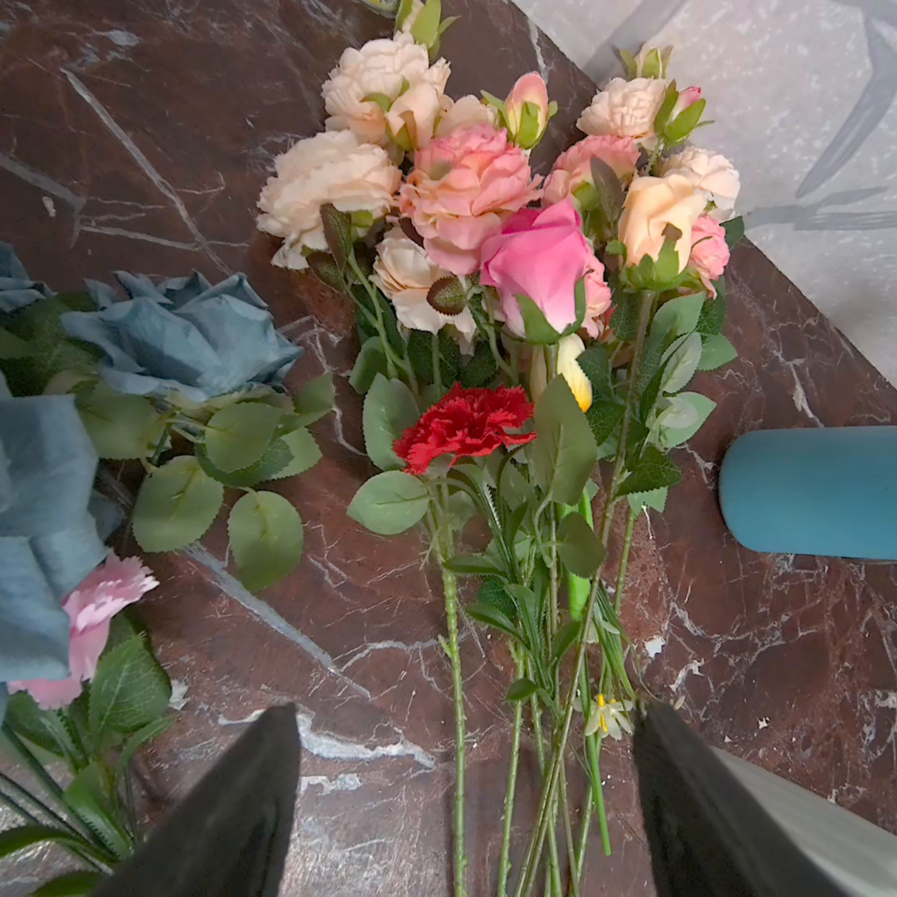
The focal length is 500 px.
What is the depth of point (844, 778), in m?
0.509
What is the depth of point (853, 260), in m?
0.501
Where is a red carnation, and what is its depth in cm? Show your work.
Pixel: (463, 424)
Edge pixels: (396, 441), (529, 402)
Apparent size = √((529 - 396)² + (441 - 402)²) = 139 px
True size ≈ 6.8 cm
Distance = focal length · true size / apparent size = 500 · 6.8 / 139 = 24.5 cm
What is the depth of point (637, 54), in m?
0.390
